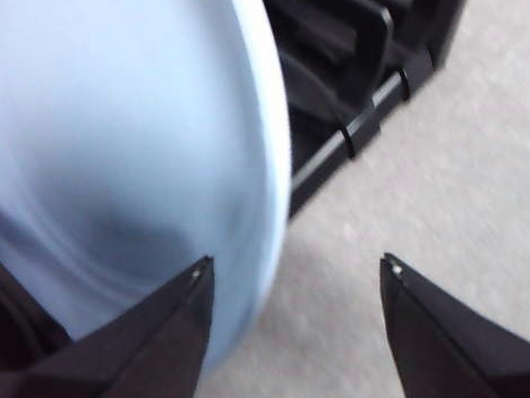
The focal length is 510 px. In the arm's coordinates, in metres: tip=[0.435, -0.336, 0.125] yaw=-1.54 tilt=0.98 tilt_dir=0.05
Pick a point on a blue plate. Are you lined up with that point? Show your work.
Blue plate: at (97, 100)
Where the gripper would land, going straight down: (307, 377)
Gap right in the picture ≈ -0.067 m
Gap up in the picture ≈ 0.065 m
Picture right, in the arm's axes = (cos(yaw), sin(yaw)) = (cos(-1.54), sin(-1.54)) = (0.031, -1.000)
Picture up, in the arm's axes = (-sin(yaw), cos(yaw)) = (1.000, 0.031)
Move = gap right * picture right + gap up * picture up = -0.067 * (0.031, -1.000) + 0.065 * (1.000, 0.031) = (0.063, 0.069) m
New position = tip + move = (0.435, -0.336) + (0.063, 0.069) = (0.498, -0.267) m
Distance to move = sqrt(0.063^2 + 0.069^2) = 0.093 m
Lined up (within 0.02 m)? 0.093 >= 0.02, so no
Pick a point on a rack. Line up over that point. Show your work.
Rack: at (379, 9)
Where the gripper would land, going straight down: (307, 377)
Gap right in the picture ≈ 0.036 m
Gap up in the picture ≈ 0.130 m
Picture right, in the arm's axes = (cos(yaw), sin(yaw)) = (cos(-1.54), sin(-1.54)) = (0.031, -1.000)
Picture up, in the arm's axes = (-sin(yaw), cos(yaw)) = (1.000, 0.031)
Move = gap right * picture right + gap up * picture up = 0.036 * (0.031, -1.000) + 0.130 * (1.000, 0.031) = (0.131, -0.032) m
New position = tip + move = (0.435, -0.336) + (0.131, -0.032) = (0.566, -0.368) m
Distance to move = sqrt(0.131^2 + (-0.032)^2) = 0.135 m
Already lined up (within 0.02 m)? 0.135 >= 0.02, so no
